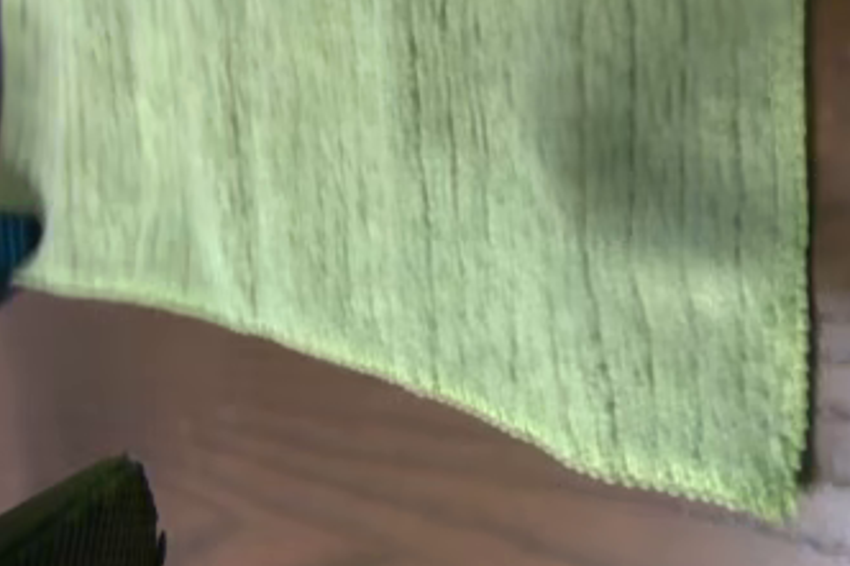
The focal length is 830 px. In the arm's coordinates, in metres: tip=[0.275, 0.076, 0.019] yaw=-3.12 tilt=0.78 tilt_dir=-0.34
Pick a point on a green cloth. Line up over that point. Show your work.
Green cloth: at (405, 124)
Going straight down, the gripper lands at: (708, 414)
Offset right in the picture ≈ -0.068 m
Offset up in the picture ≈ 0.038 m
Picture right, in the arm's axes = (cos(yaw), sin(yaw)) = (cos(-3.12), sin(-3.12)) = (-1.000, -0.022)
Picture up, in the arm's axes = (-sin(yaw), cos(yaw)) = (0.022, -1.000)
Move = offset right * picture right + offset up * picture up = -0.068 * (-1.000, -0.022) + 0.038 * (0.022, -1.000) = (0.069, -0.037) m
Target = tip + move = (0.275, 0.076) + (0.069, -0.037) = (0.344, 0.039) m
Distance to move = sqrt(0.069^2 + (-0.037)^2) = 0.078 m
Lined up before the move (within 0.02 m)? 0.078 >= 0.02, so no
